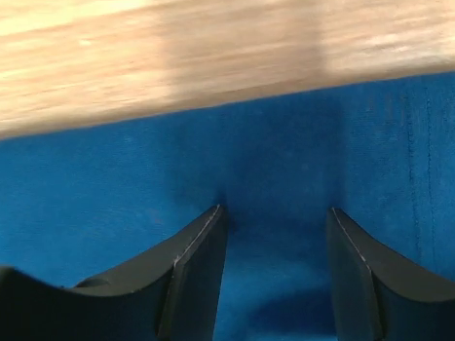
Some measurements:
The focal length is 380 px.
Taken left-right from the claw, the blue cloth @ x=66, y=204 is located 9cm left.
